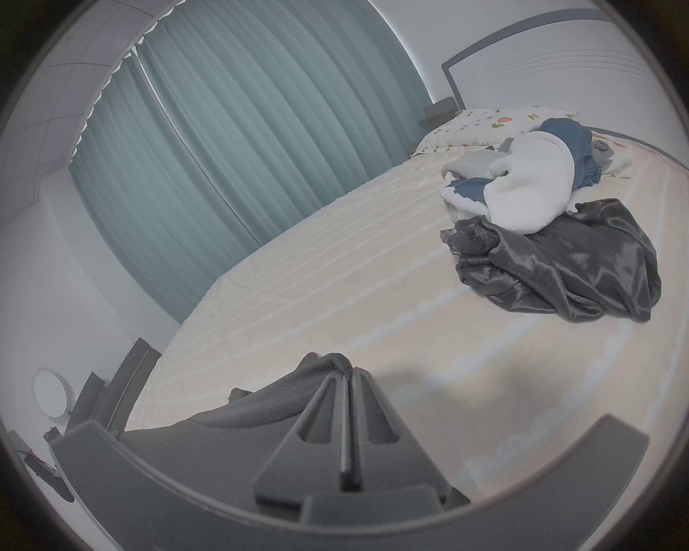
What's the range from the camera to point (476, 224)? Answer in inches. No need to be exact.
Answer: 7 inches
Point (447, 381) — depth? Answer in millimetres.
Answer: 130 millimetres
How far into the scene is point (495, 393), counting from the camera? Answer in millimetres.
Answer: 101 millimetres
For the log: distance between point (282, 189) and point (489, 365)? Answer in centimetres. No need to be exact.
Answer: 143 centimetres
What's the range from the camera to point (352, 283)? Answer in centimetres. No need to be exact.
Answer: 31 centimetres
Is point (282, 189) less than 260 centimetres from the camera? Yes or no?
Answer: yes
